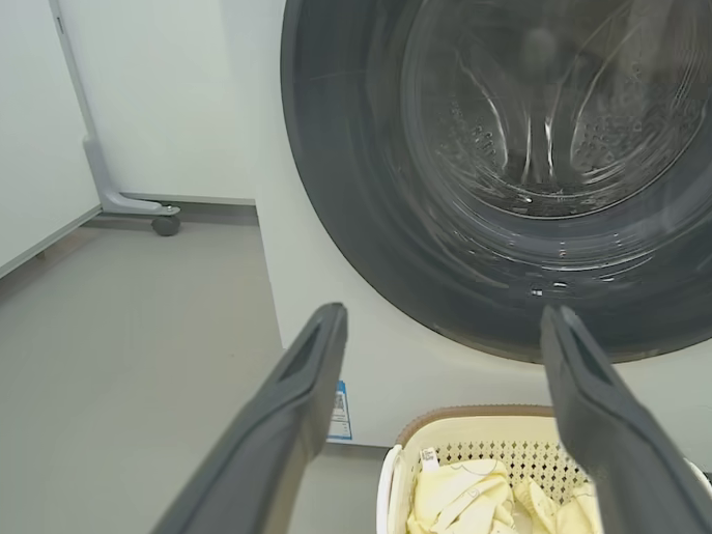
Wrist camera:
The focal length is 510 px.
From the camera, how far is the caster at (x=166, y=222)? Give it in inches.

49.3 in, roughly.

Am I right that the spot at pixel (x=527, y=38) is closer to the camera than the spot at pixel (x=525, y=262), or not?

yes

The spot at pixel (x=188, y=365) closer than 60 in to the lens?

yes

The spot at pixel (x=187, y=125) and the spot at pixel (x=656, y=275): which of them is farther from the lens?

The spot at pixel (x=187, y=125).

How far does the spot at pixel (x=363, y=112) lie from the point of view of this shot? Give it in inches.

Depth: 16.6 in.

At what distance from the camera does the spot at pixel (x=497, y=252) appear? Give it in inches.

Looks like 18.6 in.

